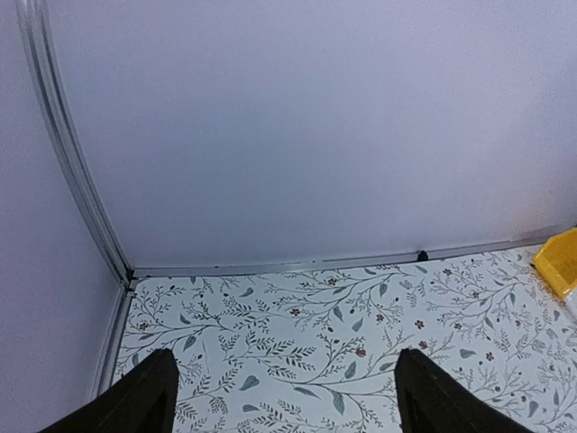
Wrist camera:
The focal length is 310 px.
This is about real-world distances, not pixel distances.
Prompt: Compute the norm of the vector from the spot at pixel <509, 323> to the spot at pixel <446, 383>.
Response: Approx. 55.1cm

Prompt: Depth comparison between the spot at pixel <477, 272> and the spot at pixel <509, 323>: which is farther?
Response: The spot at pixel <477, 272>

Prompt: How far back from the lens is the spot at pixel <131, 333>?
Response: Approx. 44.8cm

